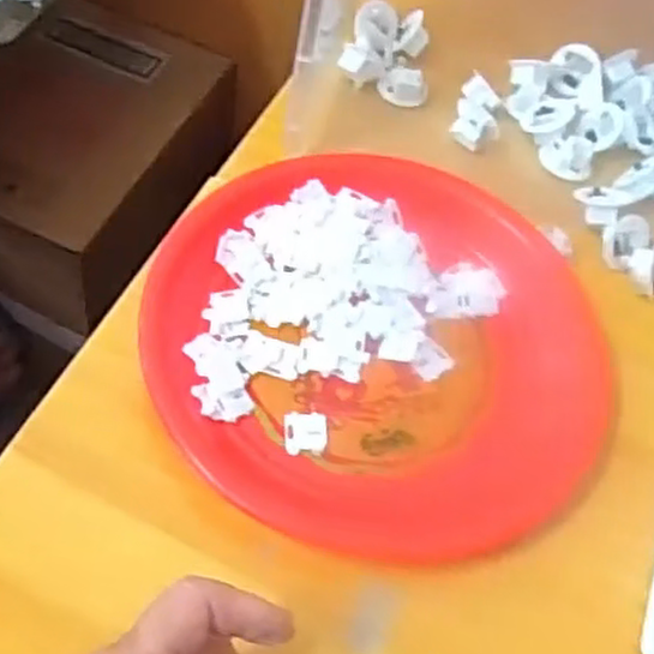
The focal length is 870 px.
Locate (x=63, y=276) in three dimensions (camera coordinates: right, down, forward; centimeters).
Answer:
(-27.9, -5.3, 89.7)

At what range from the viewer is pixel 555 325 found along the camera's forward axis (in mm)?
473

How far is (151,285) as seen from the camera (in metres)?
0.444

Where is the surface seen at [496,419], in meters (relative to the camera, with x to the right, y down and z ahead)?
(0.083, 0.046, 0.446)

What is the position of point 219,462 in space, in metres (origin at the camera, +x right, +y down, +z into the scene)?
(-0.052, 0.064, 0.410)

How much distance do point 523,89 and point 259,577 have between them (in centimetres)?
35.4

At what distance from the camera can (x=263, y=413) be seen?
430 mm

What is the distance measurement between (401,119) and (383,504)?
0.850 ft

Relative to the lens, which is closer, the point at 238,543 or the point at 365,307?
the point at 238,543

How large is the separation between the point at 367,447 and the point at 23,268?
0.575 metres

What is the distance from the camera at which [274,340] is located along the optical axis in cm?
45.3

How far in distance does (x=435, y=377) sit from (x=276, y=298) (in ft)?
0.303

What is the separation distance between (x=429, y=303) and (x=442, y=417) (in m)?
0.067

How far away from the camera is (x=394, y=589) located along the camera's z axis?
1.304 ft

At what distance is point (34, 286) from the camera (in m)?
0.899

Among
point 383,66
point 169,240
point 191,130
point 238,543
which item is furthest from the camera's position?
point 191,130

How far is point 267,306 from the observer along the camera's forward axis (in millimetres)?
461

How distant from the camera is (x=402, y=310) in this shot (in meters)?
0.474

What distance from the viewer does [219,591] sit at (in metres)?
0.309

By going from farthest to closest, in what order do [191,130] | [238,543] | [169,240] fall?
[191,130], [169,240], [238,543]

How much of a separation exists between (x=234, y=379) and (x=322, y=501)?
0.073 meters

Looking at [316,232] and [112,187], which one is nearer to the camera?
[316,232]

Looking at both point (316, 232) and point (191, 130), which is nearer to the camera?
point (316, 232)
